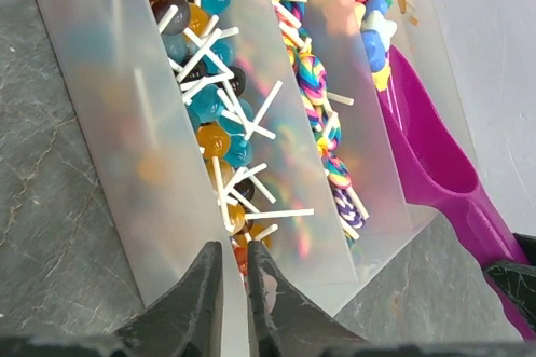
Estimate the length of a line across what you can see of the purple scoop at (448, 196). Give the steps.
Physical size ≈ 12.2 cm
Edge pixels: (383, 91), (489, 263)
Size in the image = √((489 − 383)² + (263 − 91)²) = 202 px
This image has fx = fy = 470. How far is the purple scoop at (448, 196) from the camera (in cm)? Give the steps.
Distance from the camera = focal length × physical size / size in the image = 470 × 12.2 / 202 = 28.4 cm
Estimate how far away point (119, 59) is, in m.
0.15
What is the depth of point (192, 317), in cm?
8.5
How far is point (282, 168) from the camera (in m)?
0.20
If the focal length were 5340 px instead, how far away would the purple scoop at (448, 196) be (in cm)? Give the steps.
Distance from the camera = focal length × physical size / size in the image = 5340 × 12.2 / 202 = 322.5 cm
